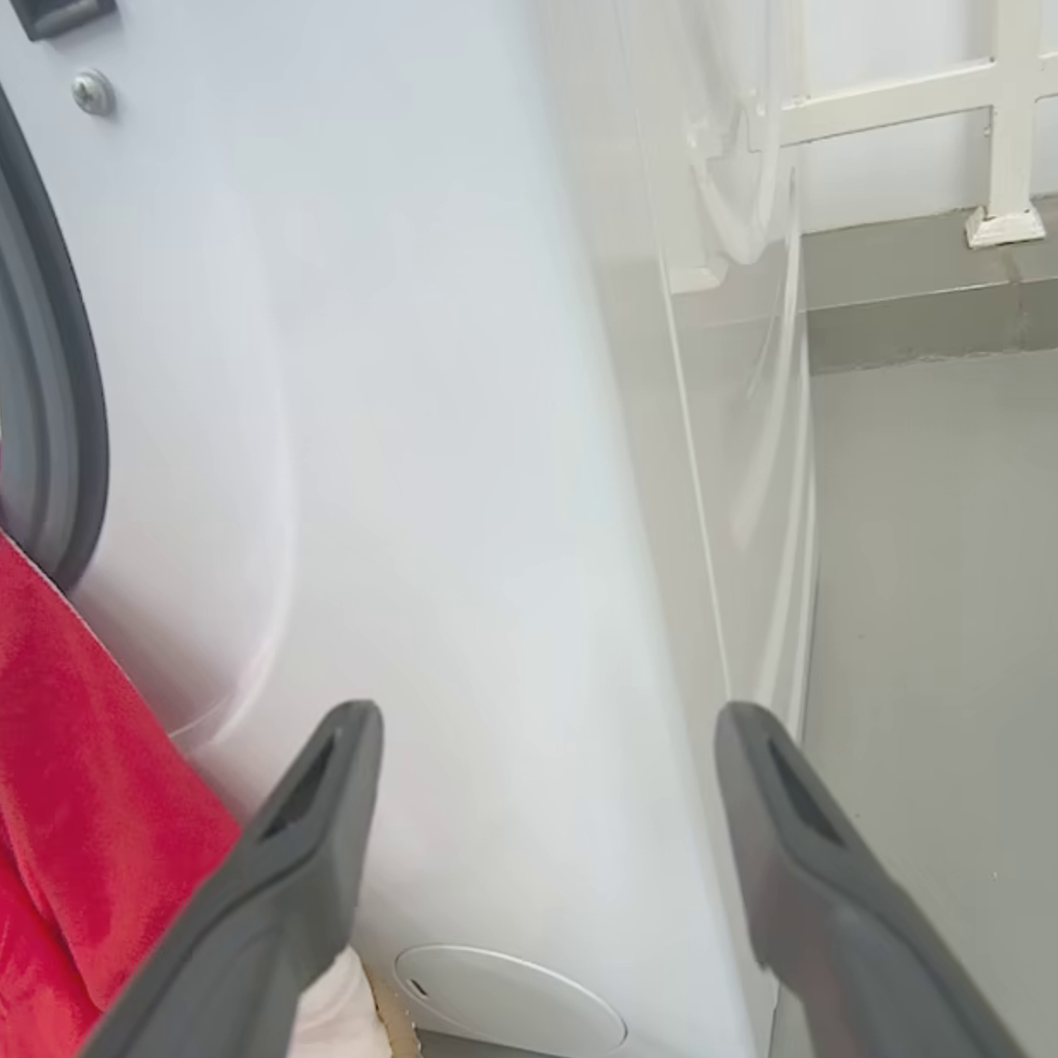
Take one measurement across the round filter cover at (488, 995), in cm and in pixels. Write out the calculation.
Physical span ≈ 10.9 cm
Edges: (394, 973), (626, 1029)
Span in the image = √((626 - 394)² + (1029 - 973)²) = 239 px
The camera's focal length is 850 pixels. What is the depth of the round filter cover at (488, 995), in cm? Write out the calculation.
Depth = focal length · physical span / span in the image = 850 · 10.9 / 239 = 38.8 cm
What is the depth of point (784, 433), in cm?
43.7
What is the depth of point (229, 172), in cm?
16.6
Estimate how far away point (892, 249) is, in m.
0.955
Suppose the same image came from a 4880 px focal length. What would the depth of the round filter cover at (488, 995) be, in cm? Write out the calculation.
Depth = focal length · physical span / span in the image = 4880 · 10.9 / 239 = 222.6 cm
